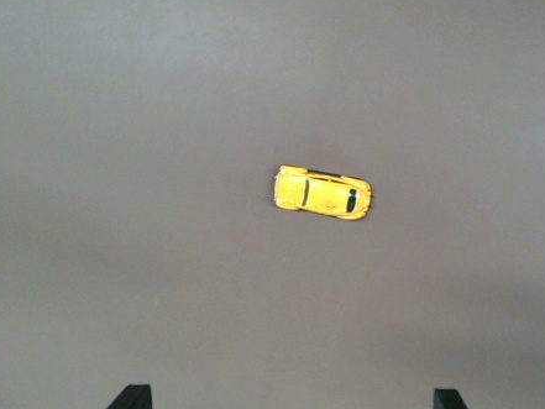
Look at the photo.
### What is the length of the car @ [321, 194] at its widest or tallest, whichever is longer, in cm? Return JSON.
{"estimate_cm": 10.8}

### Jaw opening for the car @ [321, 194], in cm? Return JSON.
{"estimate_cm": 4.3}

